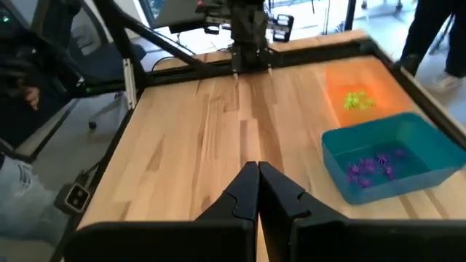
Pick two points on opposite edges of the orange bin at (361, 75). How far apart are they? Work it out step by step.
True size ≈ 17.7 cm
Edges: (328, 97), (395, 81)
Size in pixels = √((395 − 328)² + (97 − 81)²) = 69 px
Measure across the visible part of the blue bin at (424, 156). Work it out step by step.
True size ≈ 14.0 cm
Edges: (385, 118), (403, 193)
Size in pixels = √((403 − 385)² + (193 − 118)²) = 77 px
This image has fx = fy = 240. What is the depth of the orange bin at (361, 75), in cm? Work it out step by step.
Distance = focal length × true size ÷ size in pixels = 240 × 17.7 ÷ 69 = 61.6 cm
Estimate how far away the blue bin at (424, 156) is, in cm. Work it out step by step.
Distance = focal length × true size ÷ size in pixels = 240 × 14.0 ÷ 77 = 43.6 cm
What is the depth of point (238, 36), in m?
0.474
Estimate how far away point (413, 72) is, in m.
0.628
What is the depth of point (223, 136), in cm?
56.3
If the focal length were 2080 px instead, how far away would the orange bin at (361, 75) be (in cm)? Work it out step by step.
Distance = focal length × true size ÷ size in pixels = 2080 × 17.7 ÷ 69 = 533.6 cm
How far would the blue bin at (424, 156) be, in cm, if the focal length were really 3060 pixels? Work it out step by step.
Distance = focal length × true size ÷ size in pixels = 3060 × 14.0 ÷ 77 = 556.4 cm
